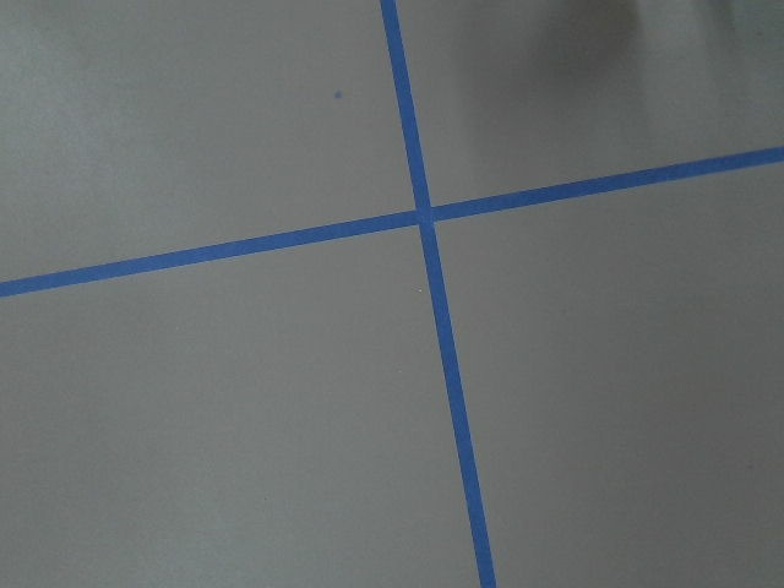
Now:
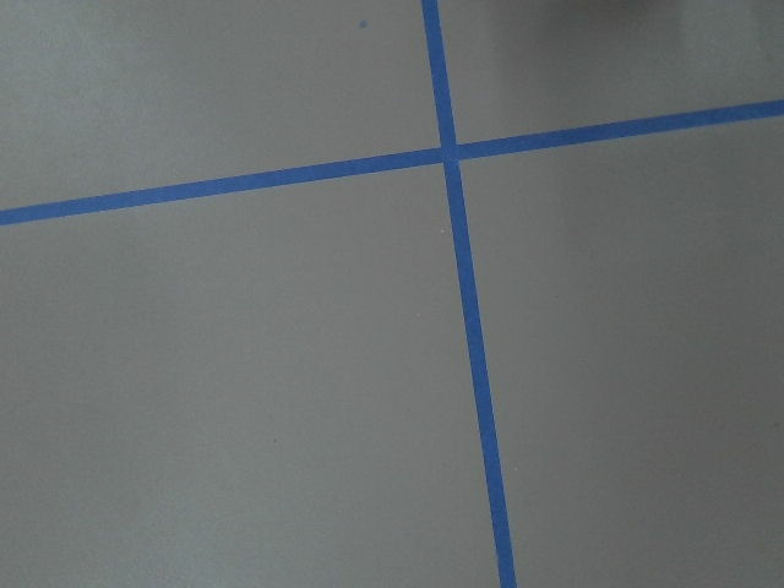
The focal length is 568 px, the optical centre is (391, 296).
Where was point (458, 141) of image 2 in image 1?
[432, 203]
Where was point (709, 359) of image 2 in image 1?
[682, 405]
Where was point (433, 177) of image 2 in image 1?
[409, 238]
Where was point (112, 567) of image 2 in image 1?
out of view
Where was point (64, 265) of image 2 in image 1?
[58, 334]
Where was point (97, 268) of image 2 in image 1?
[90, 336]
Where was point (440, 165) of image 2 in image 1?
[416, 227]
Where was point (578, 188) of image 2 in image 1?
[549, 244]
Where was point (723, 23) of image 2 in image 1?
[681, 83]
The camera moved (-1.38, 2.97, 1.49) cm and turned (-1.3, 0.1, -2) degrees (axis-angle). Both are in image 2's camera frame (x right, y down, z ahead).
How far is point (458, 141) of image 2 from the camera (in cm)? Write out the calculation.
Match in image 1: (432, 203)
Lens distortion: small
With the camera's turn undone = (432, 203) rotated by (1.3, -0.1, 2) degrees = (435, 191)
Parallax in y = 191 − 141 = 50 px
Pixels from centre = 191 − 296 = -105 px
Depth = (focal length × move down − pixels from centre × move ahead) ÷ parallax = (568 × 2.97 − (-105) × 1.49) ÷ 50 = (1686.96 − (-156.45)) ÷ 50 = 1843.41 ÷ 50 = 36.9 cm
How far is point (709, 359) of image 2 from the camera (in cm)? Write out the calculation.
Match in image 1: (682, 405)
Lens distortion: small
With the camera's turn undone = (682, 405) rotated by (1.3, -0.1, 2) degrees = (676, 402)
Parallax in y = 402 − 359 = 43 px
Pixels from centre = 402 − 296 = 106 px
Depth = (focal length × move down − pixels from centre × move ahead) ÷ parallax = (568 × 2.97 − 106 × 1.49) ÷ 43 = (1686.96 − 157.94) ÷ 43 = 1529.02 ÷ 43 = 35.6 cm
